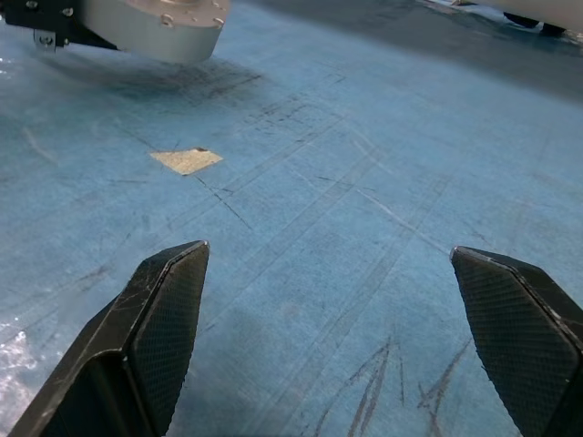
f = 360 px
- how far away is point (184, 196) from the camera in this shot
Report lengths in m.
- 0.164 meters
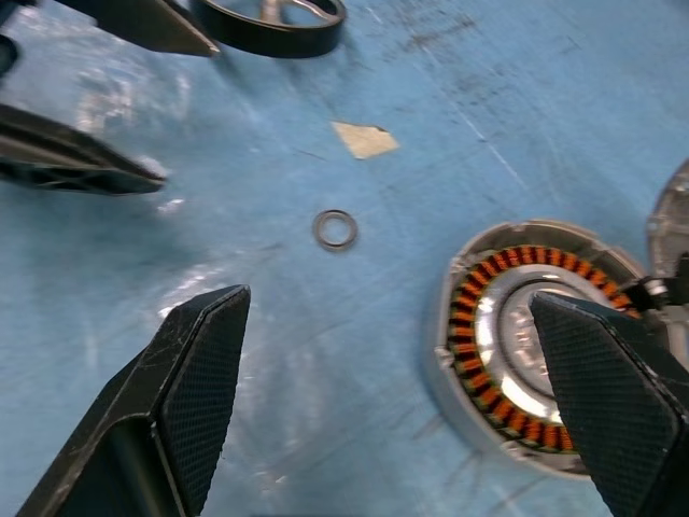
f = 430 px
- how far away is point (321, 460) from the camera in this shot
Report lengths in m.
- 0.157 meters
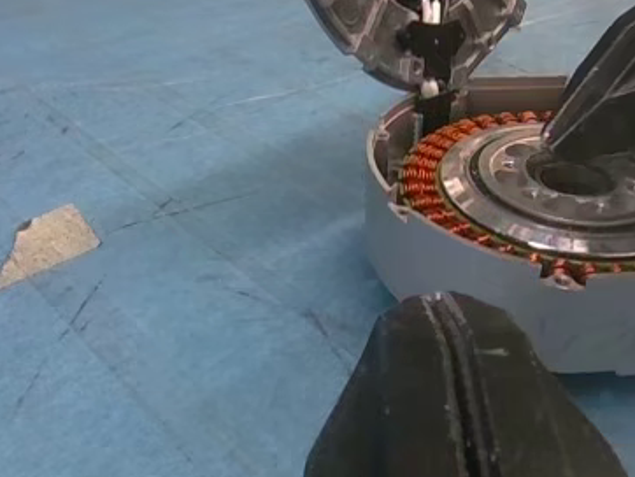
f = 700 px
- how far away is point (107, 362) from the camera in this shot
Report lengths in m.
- 0.148 meters
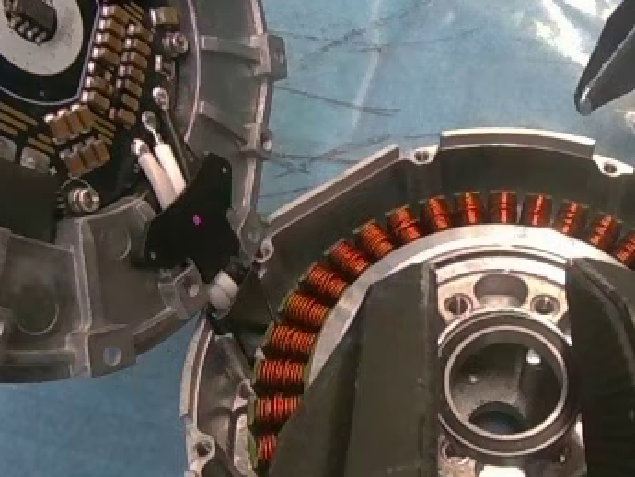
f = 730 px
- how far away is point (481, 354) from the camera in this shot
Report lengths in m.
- 0.109 meters
